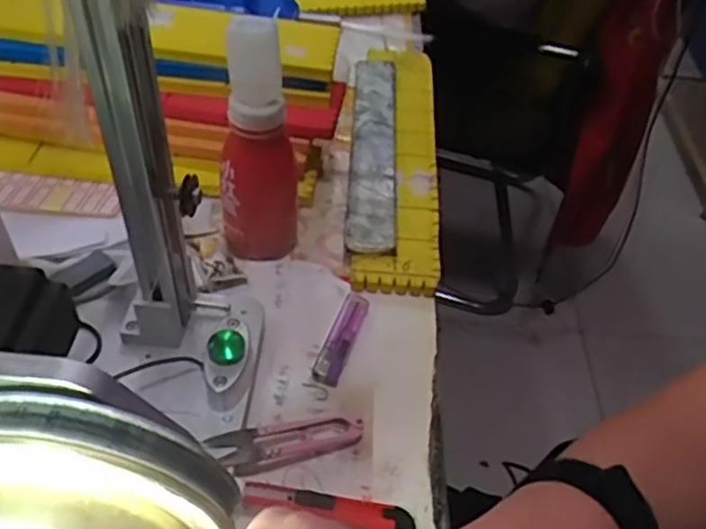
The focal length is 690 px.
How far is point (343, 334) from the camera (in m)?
0.50
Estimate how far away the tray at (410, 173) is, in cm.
64.5
